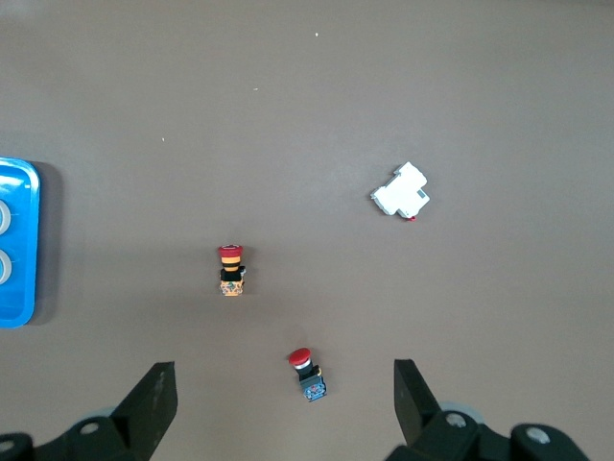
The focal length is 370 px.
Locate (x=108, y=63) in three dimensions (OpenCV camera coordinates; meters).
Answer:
(-0.314, -0.264, 0.577)

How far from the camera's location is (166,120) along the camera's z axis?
1.920ft

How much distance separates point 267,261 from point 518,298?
0.42 metres

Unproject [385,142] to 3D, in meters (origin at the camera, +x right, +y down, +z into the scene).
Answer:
(0.122, -0.143, 0.594)

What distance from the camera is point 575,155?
0.60 m

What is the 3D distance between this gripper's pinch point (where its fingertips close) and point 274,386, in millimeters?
502

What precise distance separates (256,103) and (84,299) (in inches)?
16.71

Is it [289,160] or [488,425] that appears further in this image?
[488,425]

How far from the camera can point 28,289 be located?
0.58m

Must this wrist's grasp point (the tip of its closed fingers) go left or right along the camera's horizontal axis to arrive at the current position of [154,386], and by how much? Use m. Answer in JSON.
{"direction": "left", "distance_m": 0.043}

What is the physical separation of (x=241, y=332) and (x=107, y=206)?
0.973ft

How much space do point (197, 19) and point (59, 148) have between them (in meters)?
0.30

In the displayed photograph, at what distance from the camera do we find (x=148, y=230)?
0.60m

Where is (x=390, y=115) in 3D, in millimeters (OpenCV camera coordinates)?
(130, -185, 591)

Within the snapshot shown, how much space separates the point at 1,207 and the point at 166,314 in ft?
0.98

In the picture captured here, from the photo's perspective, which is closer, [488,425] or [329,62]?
[329,62]

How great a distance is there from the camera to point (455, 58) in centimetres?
58.4

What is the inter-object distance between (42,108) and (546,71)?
80.2 cm

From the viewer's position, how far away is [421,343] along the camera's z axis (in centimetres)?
62.0

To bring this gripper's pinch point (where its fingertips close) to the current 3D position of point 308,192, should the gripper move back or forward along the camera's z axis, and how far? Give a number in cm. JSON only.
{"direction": "forward", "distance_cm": 43.4}

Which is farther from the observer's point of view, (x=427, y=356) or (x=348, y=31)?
(x=427, y=356)

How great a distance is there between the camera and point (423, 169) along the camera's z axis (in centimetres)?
59.8

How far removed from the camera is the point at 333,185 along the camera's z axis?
1.960 feet

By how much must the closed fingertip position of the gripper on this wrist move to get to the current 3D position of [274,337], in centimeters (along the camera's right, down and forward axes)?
(-4.6, 11.5, 45.1)

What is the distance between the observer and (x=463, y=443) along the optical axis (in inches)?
3.72
